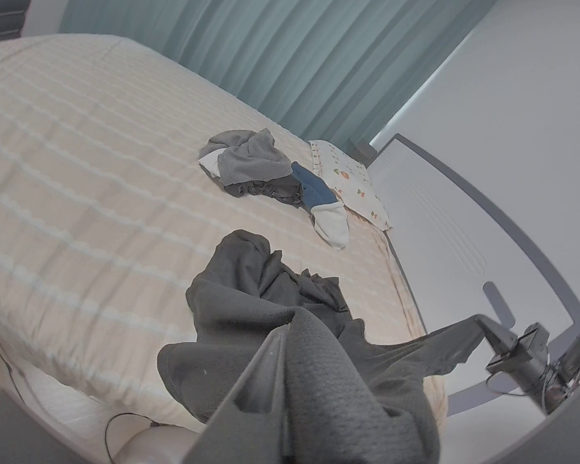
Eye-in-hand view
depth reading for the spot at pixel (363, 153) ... 147.9 centimeters
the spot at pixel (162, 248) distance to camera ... 31.1 centimeters
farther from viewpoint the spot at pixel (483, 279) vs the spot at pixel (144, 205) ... the spot at pixel (483, 279)
